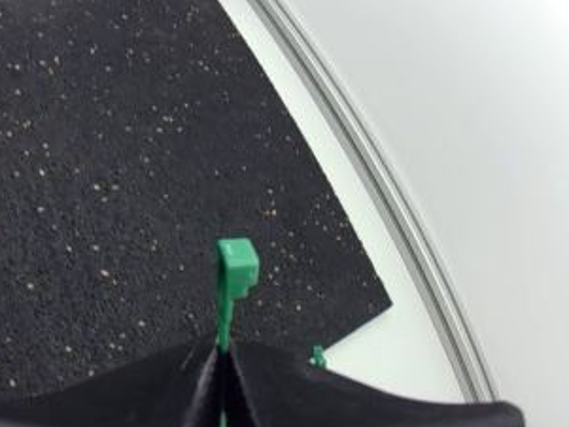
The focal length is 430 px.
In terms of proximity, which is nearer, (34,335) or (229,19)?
(34,335)

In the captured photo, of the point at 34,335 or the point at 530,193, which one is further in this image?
the point at 530,193

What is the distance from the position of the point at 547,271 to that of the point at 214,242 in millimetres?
441

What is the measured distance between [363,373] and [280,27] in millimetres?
559

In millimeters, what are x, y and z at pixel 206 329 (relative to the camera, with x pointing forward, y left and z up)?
(406, 74, -114)

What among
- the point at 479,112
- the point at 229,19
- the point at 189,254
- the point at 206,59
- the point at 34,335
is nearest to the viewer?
the point at 34,335

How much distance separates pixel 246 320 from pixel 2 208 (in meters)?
0.27

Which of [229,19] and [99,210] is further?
[229,19]

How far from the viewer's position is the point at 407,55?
590 mm

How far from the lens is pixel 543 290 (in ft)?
1.68

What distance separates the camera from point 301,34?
692mm

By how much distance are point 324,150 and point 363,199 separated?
9.3cm

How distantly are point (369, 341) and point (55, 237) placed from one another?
0.39m

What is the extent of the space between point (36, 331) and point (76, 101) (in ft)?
0.85

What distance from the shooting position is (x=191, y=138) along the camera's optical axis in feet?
1.62

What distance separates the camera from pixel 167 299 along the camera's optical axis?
0.40 meters

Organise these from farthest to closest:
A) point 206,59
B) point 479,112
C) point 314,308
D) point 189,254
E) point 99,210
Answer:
1. point 206,59
2. point 479,112
3. point 314,308
4. point 189,254
5. point 99,210

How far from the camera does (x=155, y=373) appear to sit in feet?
0.22

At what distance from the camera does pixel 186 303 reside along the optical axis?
405 millimetres

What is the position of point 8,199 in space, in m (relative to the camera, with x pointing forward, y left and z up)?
(0.347, 0.260, 0.015)

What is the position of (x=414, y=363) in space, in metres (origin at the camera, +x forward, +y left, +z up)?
(0.555, -0.186, -0.206)

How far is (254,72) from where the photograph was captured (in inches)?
23.97

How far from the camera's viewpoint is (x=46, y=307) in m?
0.33
